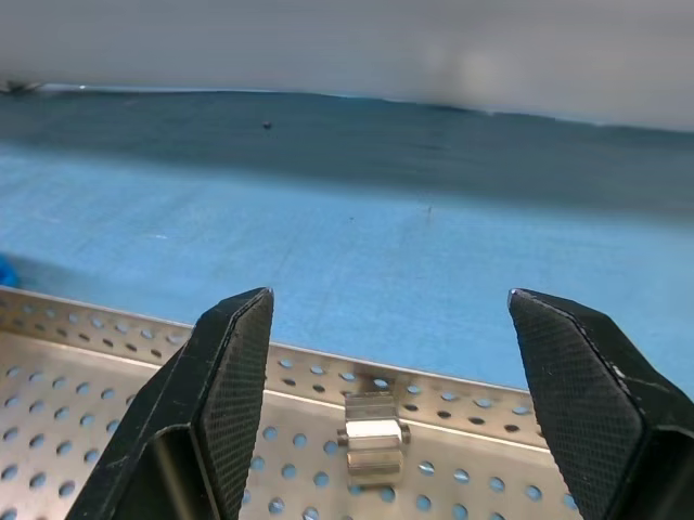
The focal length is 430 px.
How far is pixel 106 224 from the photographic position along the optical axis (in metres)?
0.334

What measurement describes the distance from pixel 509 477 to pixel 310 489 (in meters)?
0.083

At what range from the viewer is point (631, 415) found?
6.1 cm

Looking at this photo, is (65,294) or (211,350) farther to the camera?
(65,294)

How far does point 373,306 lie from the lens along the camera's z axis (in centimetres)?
25.7

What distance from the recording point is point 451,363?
22.3 cm

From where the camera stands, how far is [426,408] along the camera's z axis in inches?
7.61

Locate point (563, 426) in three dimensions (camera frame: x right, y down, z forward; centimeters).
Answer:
(4.0, 3.0, 7.8)

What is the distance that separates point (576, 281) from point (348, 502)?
196mm

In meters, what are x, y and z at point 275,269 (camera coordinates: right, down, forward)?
(-0.045, 0.005, 0.286)

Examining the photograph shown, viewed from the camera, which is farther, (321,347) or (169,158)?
(169,158)

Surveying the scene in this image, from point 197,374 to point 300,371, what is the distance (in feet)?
0.467

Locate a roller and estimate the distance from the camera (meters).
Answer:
(374, 446), 0.174 meters

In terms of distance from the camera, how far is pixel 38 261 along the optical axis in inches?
11.84

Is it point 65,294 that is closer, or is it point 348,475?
point 348,475

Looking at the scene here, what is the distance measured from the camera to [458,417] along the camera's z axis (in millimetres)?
192

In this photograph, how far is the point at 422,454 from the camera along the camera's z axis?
0.611ft

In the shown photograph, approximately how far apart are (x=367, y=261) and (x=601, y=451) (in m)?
0.225
